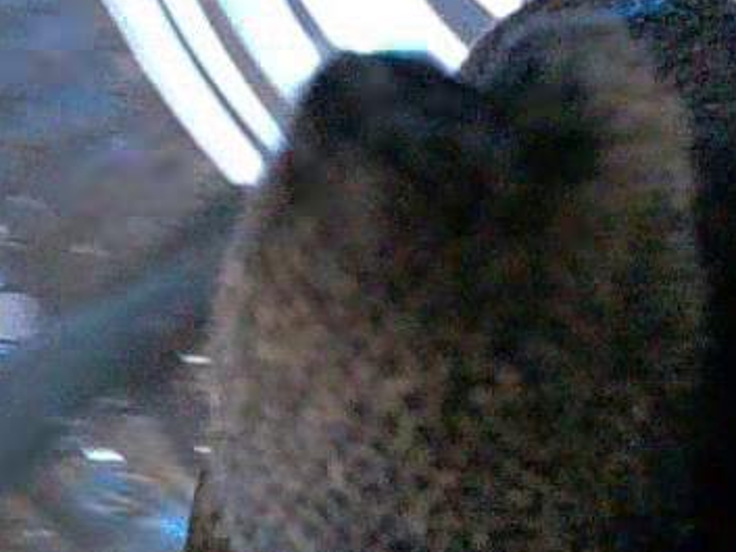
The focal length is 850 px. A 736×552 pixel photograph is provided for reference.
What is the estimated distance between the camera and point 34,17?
0.36m

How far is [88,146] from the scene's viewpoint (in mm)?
374

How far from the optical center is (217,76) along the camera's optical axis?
0.41 metres

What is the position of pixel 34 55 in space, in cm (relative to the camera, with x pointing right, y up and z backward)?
(-14.5, 9.6, -36.2)

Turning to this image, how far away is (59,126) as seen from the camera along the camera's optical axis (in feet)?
1.20

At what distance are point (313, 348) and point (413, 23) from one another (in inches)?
14.72

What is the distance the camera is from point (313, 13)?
40.9 centimetres

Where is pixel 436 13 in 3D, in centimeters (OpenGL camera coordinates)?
(3.2, 12.5, -40.8)

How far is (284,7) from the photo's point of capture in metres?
0.41

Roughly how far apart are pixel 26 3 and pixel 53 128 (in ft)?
0.18

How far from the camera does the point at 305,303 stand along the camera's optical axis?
0.196 ft

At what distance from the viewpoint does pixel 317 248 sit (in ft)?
0.20

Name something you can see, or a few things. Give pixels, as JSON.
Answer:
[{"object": "dark garment", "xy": [495, 380]}]
